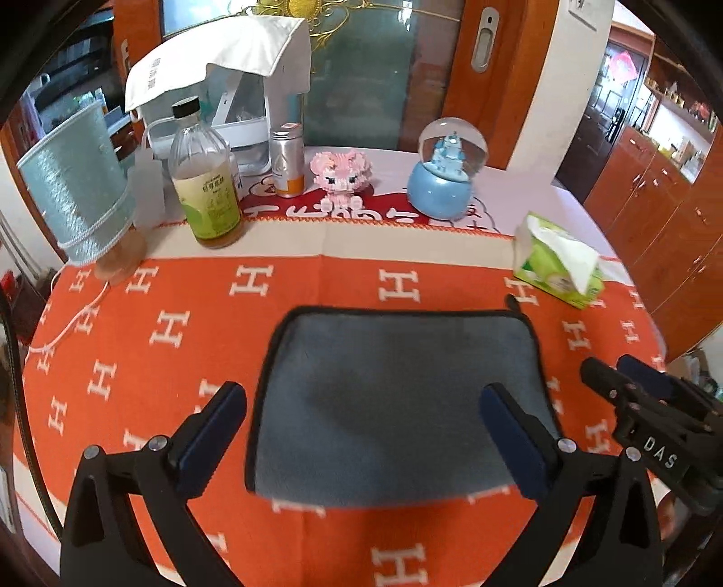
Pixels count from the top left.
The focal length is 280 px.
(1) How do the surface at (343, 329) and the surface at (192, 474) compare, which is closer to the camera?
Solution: Comparing the surface at (343, 329) with the surface at (192, 474), the nearer to the camera is the surface at (192, 474).
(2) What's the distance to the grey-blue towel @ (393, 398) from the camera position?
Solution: Judging by eye, the grey-blue towel @ (393, 398) is 238 mm from the camera.
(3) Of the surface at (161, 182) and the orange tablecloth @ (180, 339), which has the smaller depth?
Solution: Of the orange tablecloth @ (180, 339) and the surface at (161, 182), the one nearer the lens is the orange tablecloth @ (180, 339).
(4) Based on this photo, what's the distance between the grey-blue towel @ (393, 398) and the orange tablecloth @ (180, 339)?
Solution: Going straight from the grey-blue towel @ (393, 398) to the orange tablecloth @ (180, 339) covers 232 mm.
